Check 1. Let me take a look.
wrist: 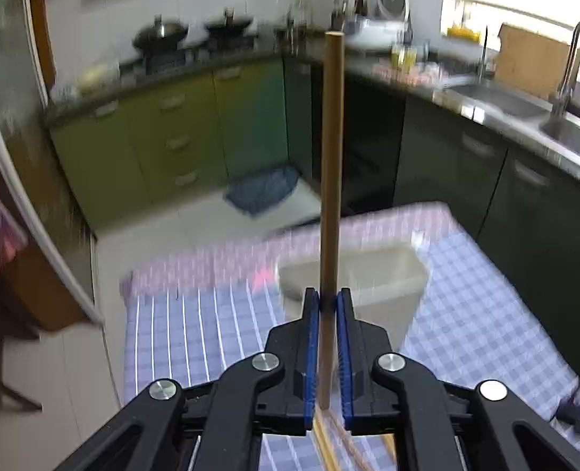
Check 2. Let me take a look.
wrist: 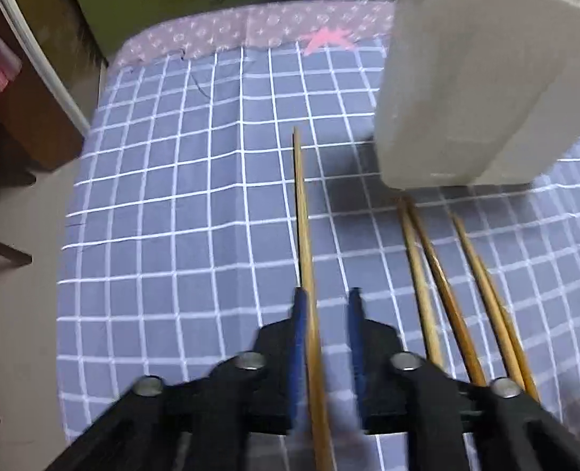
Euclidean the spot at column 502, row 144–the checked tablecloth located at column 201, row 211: 0.19 meters
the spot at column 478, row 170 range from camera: 0.18 meters
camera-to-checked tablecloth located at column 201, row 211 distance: 0.21 meters
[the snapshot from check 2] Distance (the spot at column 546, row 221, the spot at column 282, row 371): 0.23 meters
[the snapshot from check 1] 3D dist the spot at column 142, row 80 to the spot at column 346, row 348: 1.62 meters
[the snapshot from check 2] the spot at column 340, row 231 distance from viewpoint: 0.20 meters
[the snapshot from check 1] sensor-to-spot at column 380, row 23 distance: 1.28 meters
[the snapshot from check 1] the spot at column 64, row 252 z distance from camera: 1.14 meters
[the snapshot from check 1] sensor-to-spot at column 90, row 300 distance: 1.28 meters
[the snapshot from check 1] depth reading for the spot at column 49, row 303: 1.12 meters
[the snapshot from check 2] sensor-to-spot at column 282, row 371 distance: 0.08 meters
